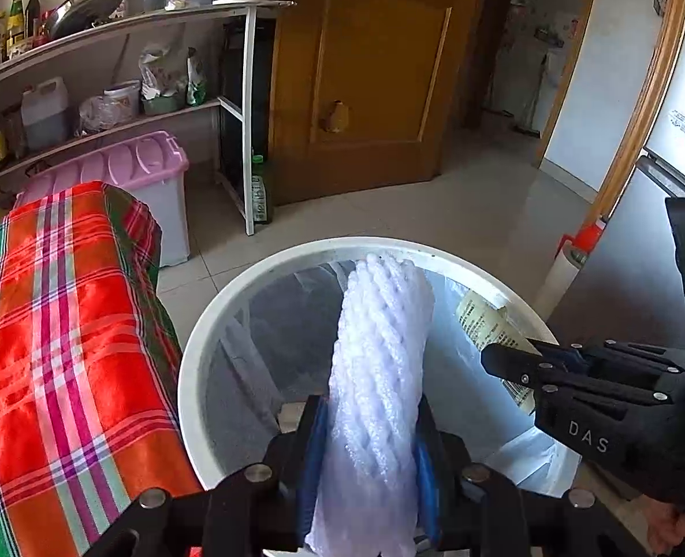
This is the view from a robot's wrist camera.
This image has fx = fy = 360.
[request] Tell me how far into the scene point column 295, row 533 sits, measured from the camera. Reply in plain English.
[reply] In camera coordinates, point column 295, row 533 has a depth of 5.7 cm.
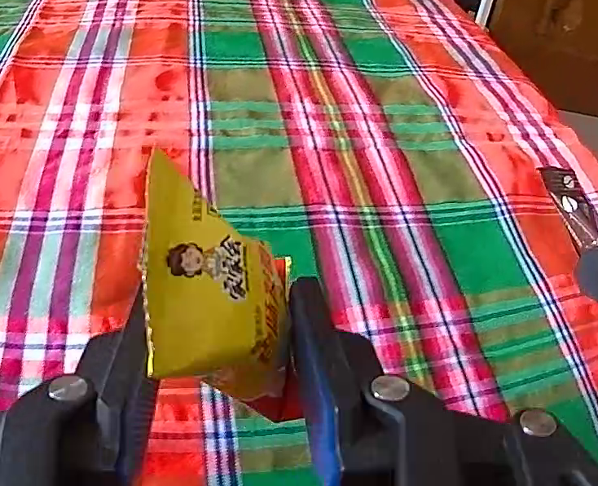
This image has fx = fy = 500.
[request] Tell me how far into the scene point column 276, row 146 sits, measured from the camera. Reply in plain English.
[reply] In camera coordinates, point column 276, row 146 has a depth of 26.6 cm.
